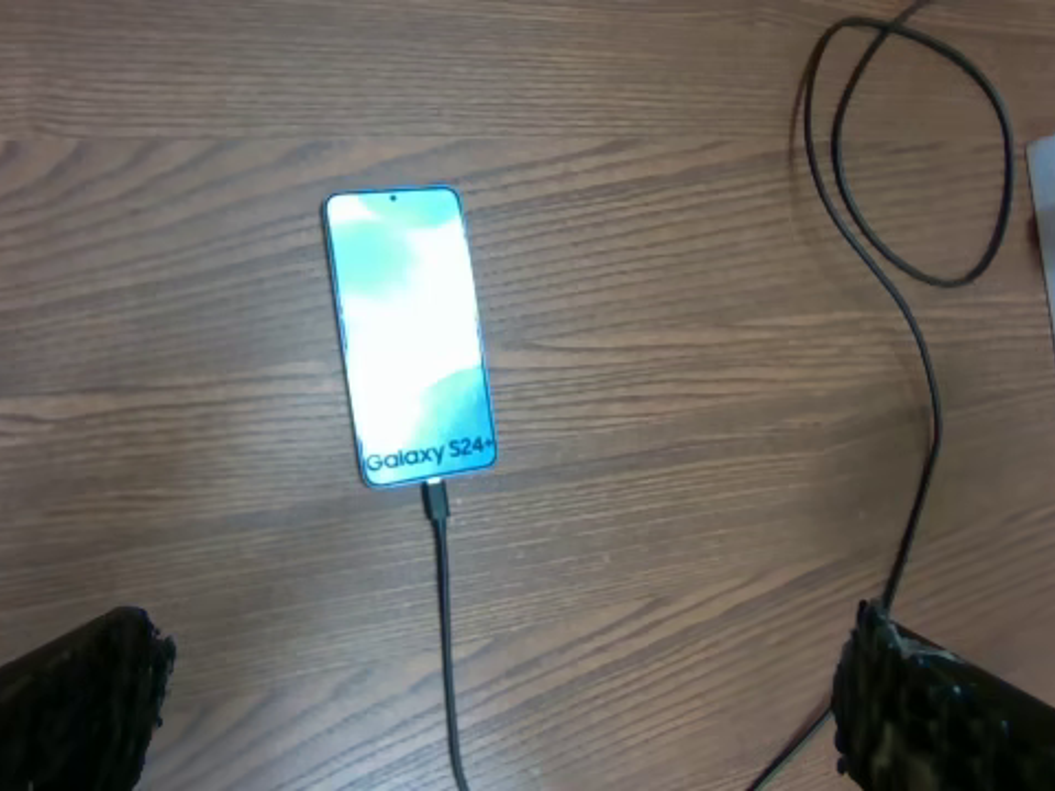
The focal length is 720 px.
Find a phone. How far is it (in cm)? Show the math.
Position in the image: (398, 234)
Endpoints: (389, 190), (431, 477)
Size in pixels = sqrt((431 - 389)^2 + (477 - 190)^2) = 290 px
Real size: about 15.6 cm
Depth = focal length * real size / size in pixels = 720 * 15.6 / 290 = 38.7 cm
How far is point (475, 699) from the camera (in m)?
0.397
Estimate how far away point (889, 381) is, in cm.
50.3
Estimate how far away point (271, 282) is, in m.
0.371
